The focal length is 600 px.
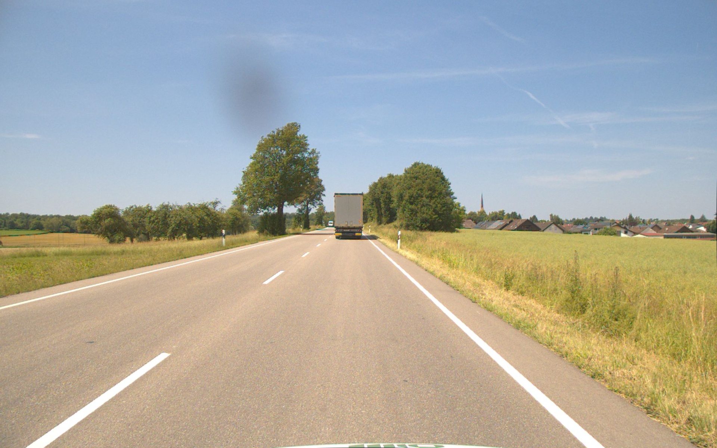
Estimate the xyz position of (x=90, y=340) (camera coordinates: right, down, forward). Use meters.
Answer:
(-3.55, 1.49, 7.82)

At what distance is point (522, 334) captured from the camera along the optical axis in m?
8.47

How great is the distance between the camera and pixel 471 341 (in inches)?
312

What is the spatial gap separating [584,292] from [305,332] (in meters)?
6.47

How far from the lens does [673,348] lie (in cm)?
836

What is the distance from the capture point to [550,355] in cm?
706

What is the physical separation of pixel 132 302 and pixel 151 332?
333 centimetres

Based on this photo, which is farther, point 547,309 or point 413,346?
point 547,309

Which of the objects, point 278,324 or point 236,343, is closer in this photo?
point 236,343

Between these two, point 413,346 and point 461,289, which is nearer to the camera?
point 413,346

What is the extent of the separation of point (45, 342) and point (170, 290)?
5.89 meters

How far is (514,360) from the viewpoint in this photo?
687cm

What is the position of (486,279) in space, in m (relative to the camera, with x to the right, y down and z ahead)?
(3.93, 1.81, 19.45)

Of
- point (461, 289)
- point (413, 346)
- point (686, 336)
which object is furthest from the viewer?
point (461, 289)

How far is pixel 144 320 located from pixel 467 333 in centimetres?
493

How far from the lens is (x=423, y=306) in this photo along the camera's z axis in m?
11.4

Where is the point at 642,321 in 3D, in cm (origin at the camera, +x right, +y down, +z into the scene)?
(440, 153, 955)

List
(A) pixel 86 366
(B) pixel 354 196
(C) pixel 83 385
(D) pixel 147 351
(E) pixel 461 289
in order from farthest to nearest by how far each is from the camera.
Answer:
(B) pixel 354 196
(E) pixel 461 289
(D) pixel 147 351
(A) pixel 86 366
(C) pixel 83 385

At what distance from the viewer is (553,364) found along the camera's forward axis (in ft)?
21.8

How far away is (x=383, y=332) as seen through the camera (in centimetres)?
852

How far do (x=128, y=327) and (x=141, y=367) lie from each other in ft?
8.34

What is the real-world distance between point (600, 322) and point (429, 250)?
22.9 metres

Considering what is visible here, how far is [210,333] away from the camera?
826cm
